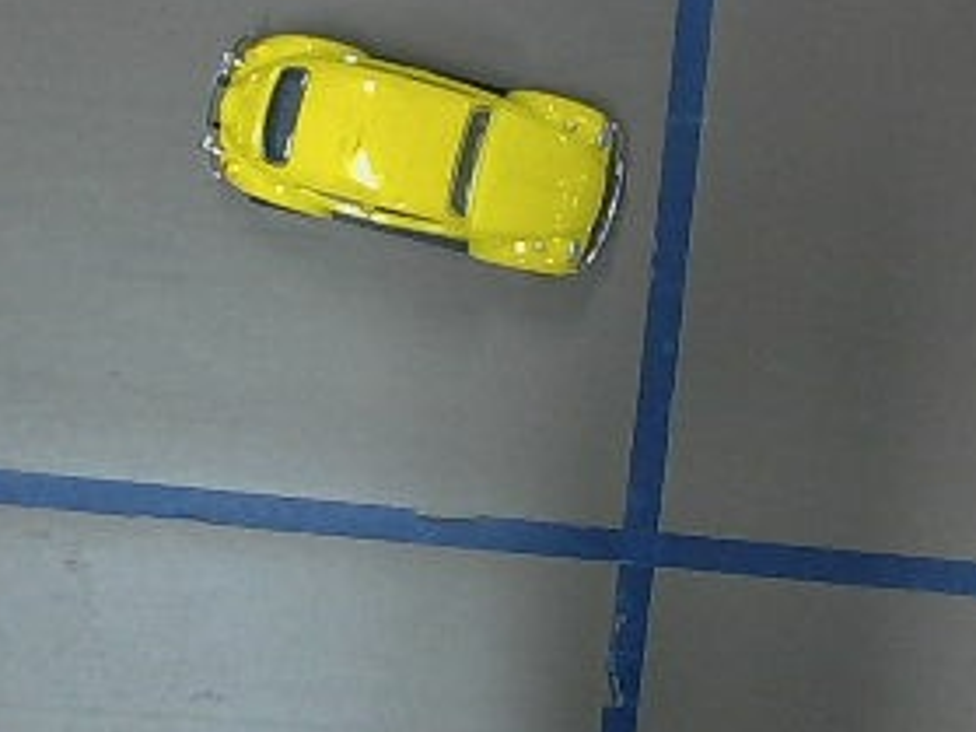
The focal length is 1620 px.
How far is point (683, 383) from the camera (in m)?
0.460
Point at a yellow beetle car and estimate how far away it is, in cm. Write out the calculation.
Location: (323, 127)
Edge pixels: (215, 97), (618, 202)
Size in pixels = sqrt((618 - 215)**2 + (202 - 97)**2) = 416 px
Actual size ~ 11.3 cm
Depth = focal length * actual size / size in pixels = 1620 * 11.3 / 416 = 44.0 cm
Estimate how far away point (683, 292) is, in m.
0.459
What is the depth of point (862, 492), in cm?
46.2
